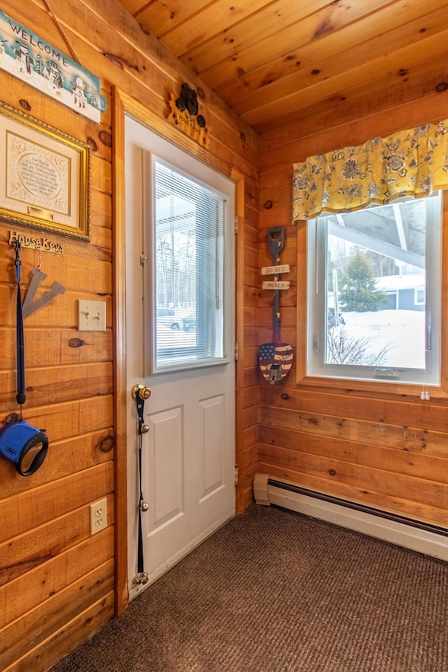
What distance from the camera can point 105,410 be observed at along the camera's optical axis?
56.2 inches

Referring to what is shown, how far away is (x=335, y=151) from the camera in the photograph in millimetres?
2113

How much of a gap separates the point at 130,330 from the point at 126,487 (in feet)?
2.27

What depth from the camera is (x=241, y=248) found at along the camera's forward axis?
2.23m

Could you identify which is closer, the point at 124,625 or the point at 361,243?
the point at 124,625

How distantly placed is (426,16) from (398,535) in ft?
8.36

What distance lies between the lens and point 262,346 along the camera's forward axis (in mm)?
2331

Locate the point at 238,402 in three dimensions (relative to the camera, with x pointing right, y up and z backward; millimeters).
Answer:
(96, -436, -2250)

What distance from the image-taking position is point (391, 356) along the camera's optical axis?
6.73 feet

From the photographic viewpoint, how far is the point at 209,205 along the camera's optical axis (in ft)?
6.57

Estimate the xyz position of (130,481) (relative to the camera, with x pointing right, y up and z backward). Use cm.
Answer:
(-42, -65, -154)

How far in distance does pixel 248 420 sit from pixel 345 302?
39.9 inches

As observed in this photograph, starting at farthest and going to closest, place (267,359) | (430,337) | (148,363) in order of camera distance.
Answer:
(267,359) → (430,337) → (148,363)

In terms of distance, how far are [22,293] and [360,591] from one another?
1.92 m

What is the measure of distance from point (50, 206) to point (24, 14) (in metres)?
0.60

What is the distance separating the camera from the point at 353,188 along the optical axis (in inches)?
80.5

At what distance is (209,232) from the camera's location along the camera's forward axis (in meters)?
2.00

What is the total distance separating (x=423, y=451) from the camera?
190cm

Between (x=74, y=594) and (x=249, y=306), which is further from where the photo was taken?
(x=249, y=306)

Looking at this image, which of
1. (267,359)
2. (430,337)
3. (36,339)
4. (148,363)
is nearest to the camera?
(36,339)

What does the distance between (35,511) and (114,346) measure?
65 centimetres

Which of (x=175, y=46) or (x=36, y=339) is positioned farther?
(x=175, y=46)

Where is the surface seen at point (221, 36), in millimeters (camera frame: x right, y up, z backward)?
(-13, 1403, -1652)
